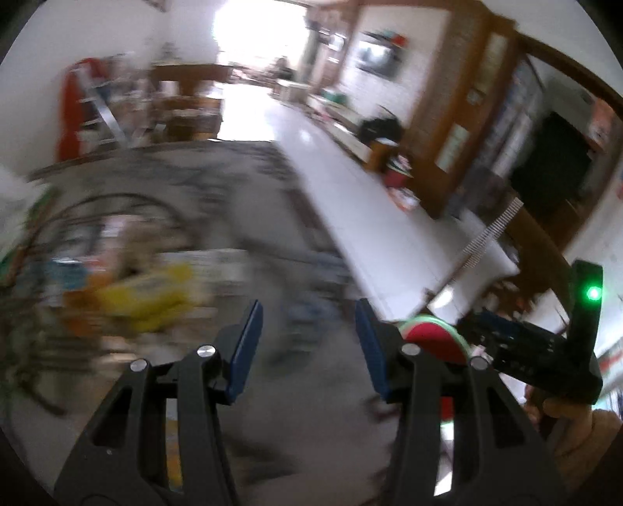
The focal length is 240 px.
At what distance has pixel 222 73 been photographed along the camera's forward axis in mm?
841

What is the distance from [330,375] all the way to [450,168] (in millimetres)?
2277

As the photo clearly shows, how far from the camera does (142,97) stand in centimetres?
110.7

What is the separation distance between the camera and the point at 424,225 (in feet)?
6.736

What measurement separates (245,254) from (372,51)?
3.415m

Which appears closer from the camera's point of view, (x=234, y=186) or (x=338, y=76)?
(x=234, y=186)

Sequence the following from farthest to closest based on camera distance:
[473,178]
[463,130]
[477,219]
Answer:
1. [477,219]
2. [473,178]
3. [463,130]

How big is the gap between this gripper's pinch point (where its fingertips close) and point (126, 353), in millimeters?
157

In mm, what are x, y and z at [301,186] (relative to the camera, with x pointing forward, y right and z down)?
(536, -19, -131)

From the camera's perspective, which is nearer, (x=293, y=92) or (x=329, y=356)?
(x=329, y=356)

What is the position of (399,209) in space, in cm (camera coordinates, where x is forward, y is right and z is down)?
(212.1, 83.7, -32.4)

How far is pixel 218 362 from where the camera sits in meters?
0.072

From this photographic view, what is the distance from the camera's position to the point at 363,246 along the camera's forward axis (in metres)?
1.623

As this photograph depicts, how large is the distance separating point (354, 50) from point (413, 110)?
1.782 meters

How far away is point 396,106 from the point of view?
2.368 m

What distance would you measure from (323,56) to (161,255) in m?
4.732

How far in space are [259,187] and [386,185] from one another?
2.139 meters

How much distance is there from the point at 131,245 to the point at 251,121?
10.307 ft

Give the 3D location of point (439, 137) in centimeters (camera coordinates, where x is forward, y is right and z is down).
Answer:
(189.0, 123.6, -101.6)

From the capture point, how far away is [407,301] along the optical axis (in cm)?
137.6

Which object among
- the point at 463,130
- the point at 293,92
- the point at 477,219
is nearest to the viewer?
the point at 463,130

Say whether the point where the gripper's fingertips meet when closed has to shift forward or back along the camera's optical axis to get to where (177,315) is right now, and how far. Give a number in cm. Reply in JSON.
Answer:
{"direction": "forward", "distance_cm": 8.7}

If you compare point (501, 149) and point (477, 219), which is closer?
point (501, 149)

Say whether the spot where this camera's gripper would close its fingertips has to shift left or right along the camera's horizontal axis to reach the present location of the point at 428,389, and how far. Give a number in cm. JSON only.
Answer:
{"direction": "right", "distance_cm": 3.6}

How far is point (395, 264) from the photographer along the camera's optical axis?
1.586 metres

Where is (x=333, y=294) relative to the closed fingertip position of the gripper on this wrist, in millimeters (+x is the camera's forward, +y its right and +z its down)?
(220, 36, 39)

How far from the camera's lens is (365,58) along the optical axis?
100.14 inches
